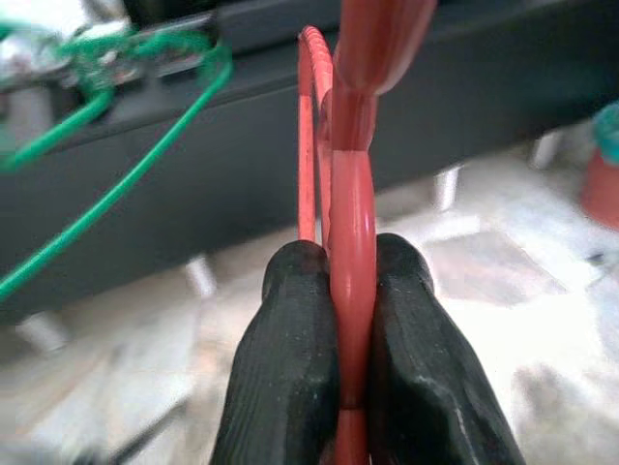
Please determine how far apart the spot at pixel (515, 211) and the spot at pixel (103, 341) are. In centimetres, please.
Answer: Around 118.6cm
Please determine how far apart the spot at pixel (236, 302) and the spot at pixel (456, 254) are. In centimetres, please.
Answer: Around 59.9cm
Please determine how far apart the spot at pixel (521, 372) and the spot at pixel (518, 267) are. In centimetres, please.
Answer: Around 29.0cm
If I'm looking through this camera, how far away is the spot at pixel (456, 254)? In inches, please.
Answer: Around 41.3in
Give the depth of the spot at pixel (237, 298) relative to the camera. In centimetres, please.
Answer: Around 102.0cm
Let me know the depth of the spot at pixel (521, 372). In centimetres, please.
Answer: Around 80.4cm
